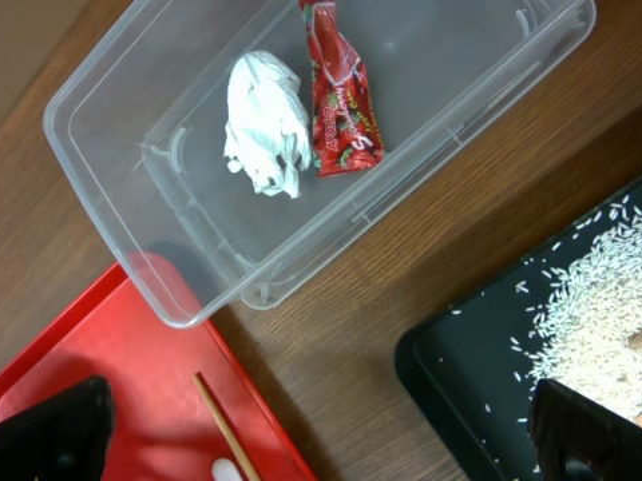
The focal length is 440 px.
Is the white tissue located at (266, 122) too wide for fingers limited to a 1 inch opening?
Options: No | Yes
Yes
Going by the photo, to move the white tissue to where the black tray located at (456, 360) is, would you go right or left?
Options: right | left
right
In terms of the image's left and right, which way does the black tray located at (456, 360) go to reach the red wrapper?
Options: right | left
left
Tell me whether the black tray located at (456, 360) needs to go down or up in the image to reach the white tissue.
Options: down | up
up
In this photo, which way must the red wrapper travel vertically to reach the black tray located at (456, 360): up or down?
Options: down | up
down
